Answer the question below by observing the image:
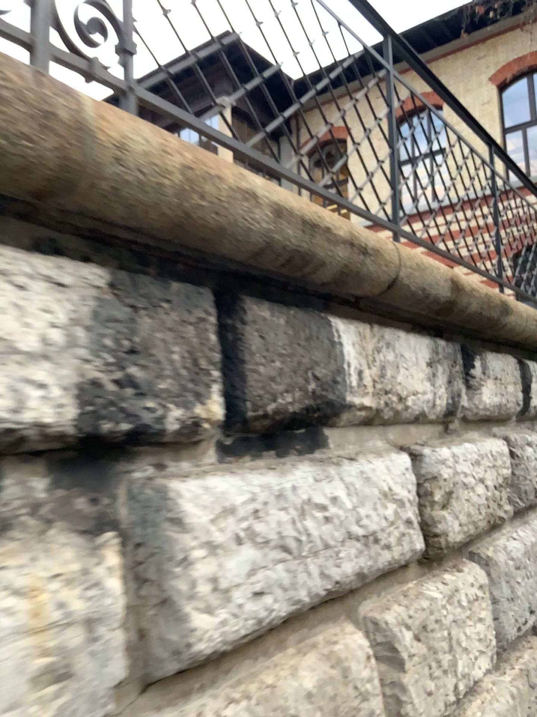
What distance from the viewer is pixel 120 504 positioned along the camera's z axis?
1080 mm

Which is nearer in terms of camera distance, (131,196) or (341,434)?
(131,196)

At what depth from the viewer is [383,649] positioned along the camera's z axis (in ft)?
5.26

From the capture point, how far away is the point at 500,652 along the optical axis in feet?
7.52

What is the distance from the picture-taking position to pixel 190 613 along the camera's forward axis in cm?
109

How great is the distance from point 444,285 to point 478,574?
106 cm

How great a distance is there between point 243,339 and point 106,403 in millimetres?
445

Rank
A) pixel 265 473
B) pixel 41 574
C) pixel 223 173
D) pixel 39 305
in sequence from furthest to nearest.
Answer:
1. pixel 265 473
2. pixel 223 173
3. pixel 39 305
4. pixel 41 574

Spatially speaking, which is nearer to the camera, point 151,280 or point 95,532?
point 95,532

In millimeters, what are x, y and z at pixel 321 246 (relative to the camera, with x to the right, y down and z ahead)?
(136, -260, 1502)

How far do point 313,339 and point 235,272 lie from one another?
294mm

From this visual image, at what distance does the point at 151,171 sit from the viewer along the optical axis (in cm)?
104

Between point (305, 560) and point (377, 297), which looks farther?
point (377, 297)

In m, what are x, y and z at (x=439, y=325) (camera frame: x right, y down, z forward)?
(0.70, -0.10, 2.44)

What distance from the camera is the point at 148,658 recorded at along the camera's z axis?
104 cm

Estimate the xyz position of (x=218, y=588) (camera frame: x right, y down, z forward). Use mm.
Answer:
(-94, 453, 1149)

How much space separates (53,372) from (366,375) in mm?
1108

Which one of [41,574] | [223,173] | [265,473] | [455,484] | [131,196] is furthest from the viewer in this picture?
[455,484]

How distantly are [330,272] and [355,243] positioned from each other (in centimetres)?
10

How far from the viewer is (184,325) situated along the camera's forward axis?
49.0 inches

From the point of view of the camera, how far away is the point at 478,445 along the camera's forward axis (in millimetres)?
2455

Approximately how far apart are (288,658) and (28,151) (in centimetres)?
115

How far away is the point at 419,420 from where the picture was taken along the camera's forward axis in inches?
88.0
